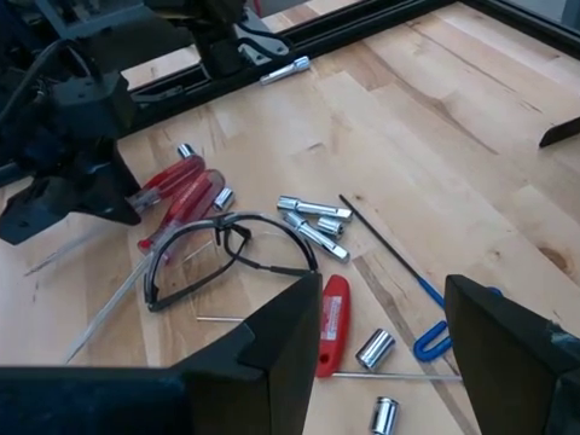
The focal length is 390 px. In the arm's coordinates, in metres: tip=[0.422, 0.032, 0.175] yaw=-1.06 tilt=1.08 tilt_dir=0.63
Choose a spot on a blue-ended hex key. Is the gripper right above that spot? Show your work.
Blue-ended hex key: at (434, 342)
Going straight down, the gripper lands at: (428, 432)
Offset right in the image ≈ 0.011 m
Offset up in the image ≈ 0.057 m
Image right, in the arm's axes = (cos(yaw), sin(yaw)) = (cos(-1.06), sin(-1.06)) = (0.489, -0.872)
Image up, in the arm's axes = (-sin(yaw), cos(yaw)) = (0.872, 0.489)
Move = offset right × image right + offset up × image up = 0.011 × (0.489, -0.872) + 0.057 × (0.872, 0.489) = (0.055, 0.018) m
Goal = tip + move = (0.422, 0.032) + (0.055, 0.018) = (0.477, 0.050) m
Distance to move = √(0.055² + 0.018²) = 0.058 m
Lined up (within 0.02 m)? 0.058 ≥ 0.02, so no
